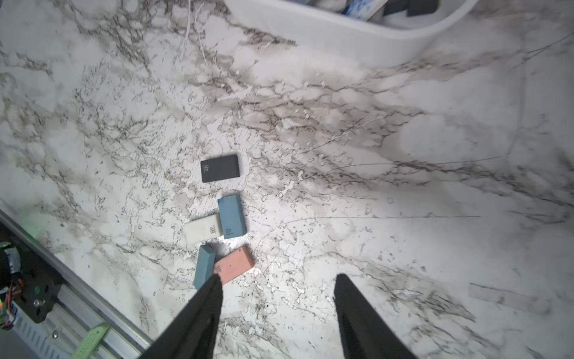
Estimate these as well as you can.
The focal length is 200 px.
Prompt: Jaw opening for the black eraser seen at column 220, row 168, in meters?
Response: Roughly 0.025 m.

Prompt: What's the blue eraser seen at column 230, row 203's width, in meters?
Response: Just about 0.027 m.

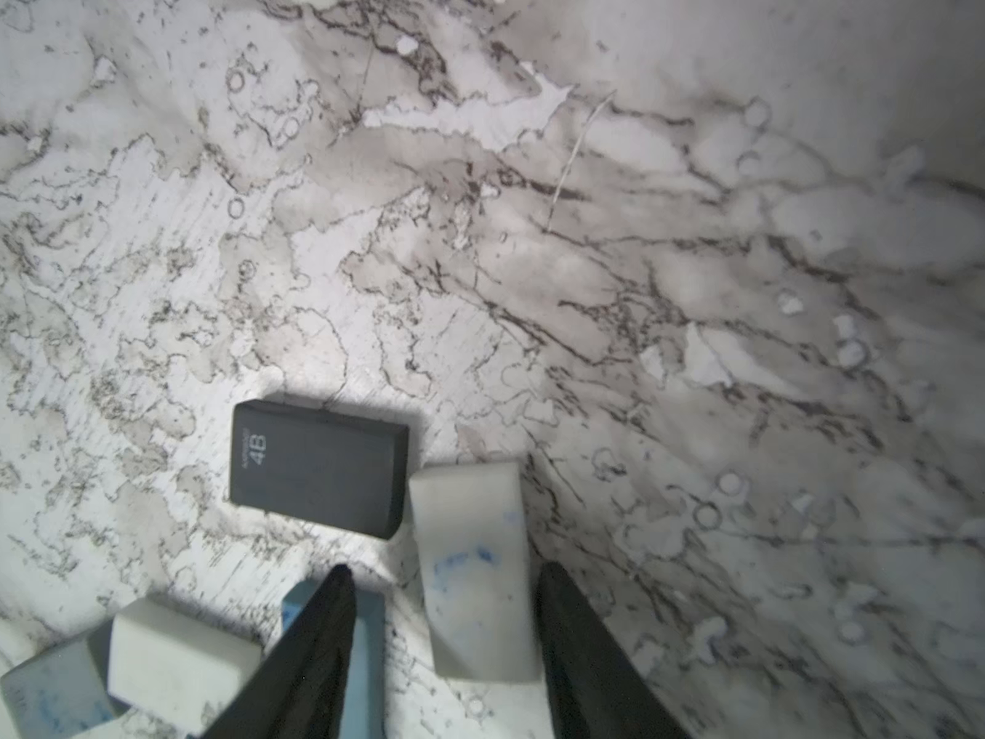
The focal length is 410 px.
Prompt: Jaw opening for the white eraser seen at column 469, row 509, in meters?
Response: Roughly 0.025 m.

